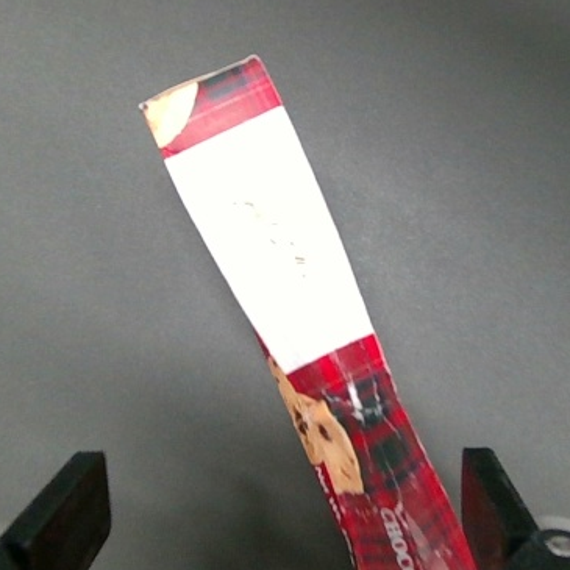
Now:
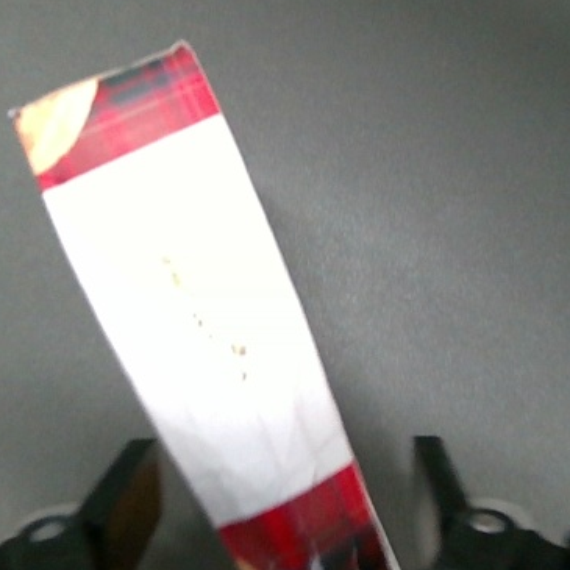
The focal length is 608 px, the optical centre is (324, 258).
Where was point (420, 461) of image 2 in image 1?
on the gripper
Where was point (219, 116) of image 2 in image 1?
[281, 107]
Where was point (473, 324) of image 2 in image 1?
[460, 259]
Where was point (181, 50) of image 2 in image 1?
[253, 61]
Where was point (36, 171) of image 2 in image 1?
[159, 145]
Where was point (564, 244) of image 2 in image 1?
[531, 197]
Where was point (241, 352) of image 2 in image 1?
[299, 264]
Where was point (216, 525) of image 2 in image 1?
[283, 377]
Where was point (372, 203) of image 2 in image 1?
[382, 166]
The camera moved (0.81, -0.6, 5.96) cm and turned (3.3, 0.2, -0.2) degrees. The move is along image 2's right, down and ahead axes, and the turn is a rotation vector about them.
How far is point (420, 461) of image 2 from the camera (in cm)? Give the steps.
Match in image 1: it moves with the camera, so can't triangulate
Depth ~ 13.8 cm
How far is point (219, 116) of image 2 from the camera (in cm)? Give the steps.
Match in image 1: (281, 107)
Lens distortion: small
Without the rotation = (281, 107) rotated by (-3.3, -0.2, 0.2) degrees = (280, 144)
Shift in x = 280 - 219 = 61 px
Pixels from centre = 280 - 324 = -44 px
Depth = (focal length * move right - pixels from centre * move ahead) / shift = (608 * 0.81 - (-44) * 5.96) / 61 = (492.48 - (-262.24)) / 61 = 754.72 / 61 = 12.4 cm
